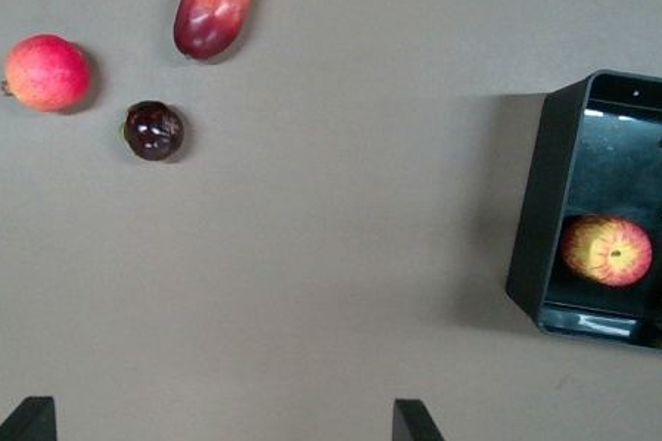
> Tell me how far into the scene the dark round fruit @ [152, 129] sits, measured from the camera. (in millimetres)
564 mm.
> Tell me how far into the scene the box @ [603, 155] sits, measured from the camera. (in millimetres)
596 mm.
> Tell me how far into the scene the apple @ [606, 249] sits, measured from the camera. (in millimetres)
543 mm.
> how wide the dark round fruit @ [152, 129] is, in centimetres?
6 cm.
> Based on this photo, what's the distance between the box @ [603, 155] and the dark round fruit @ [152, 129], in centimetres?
47 cm.
